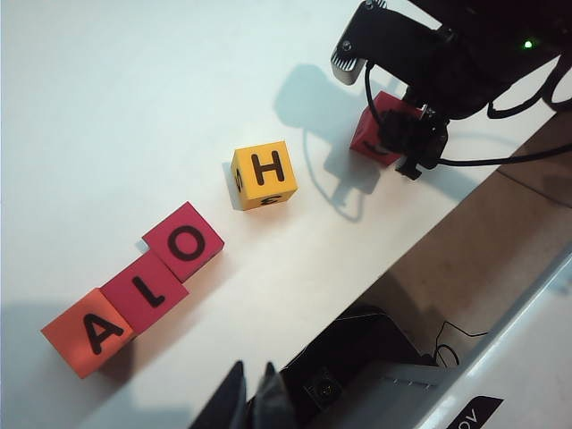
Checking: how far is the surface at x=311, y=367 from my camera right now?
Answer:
110.4 centimeters
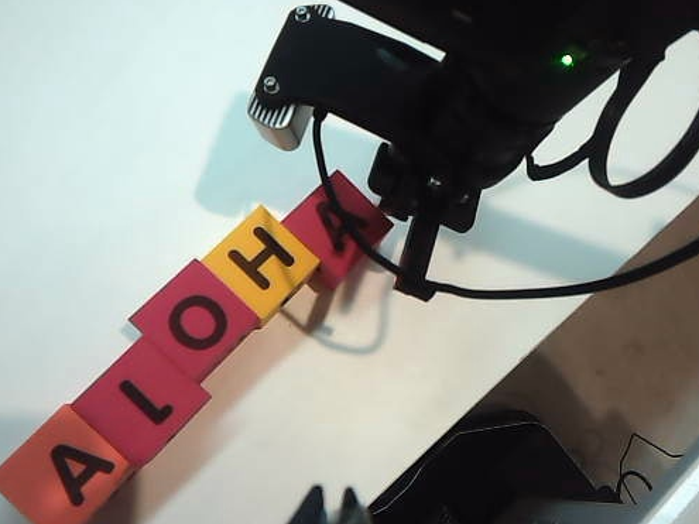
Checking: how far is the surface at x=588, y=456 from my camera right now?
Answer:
123.8 centimeters
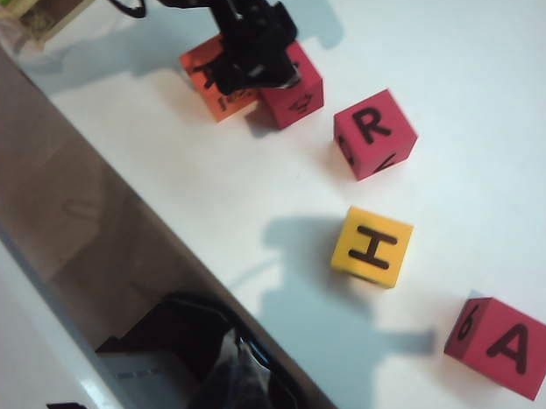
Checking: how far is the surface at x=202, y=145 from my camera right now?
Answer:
40.2 centimeters
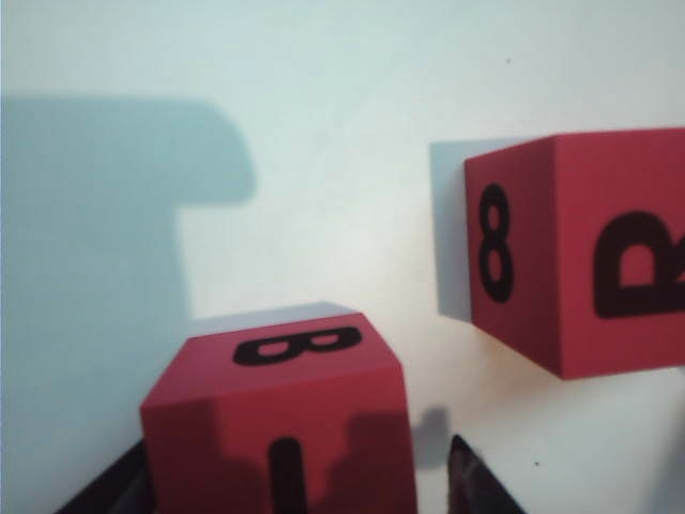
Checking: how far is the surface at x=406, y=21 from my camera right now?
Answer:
14.0 centimeters
